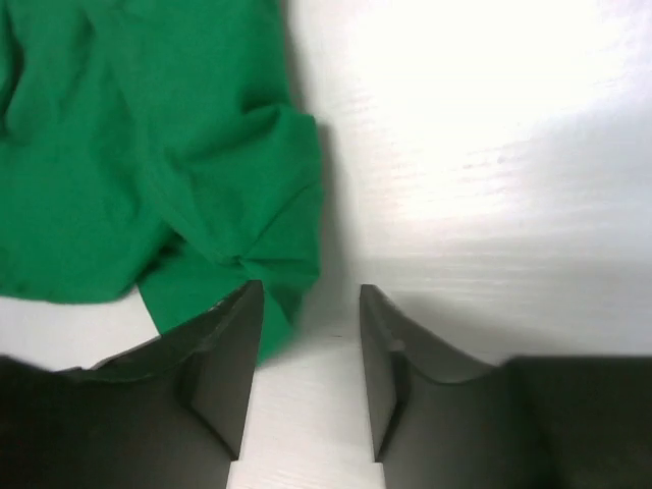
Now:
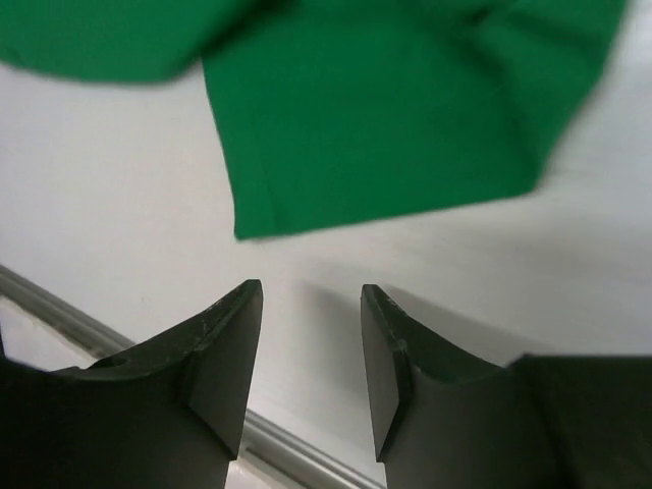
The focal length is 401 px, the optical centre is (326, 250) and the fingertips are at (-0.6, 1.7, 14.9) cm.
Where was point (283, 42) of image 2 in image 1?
[179, 272]
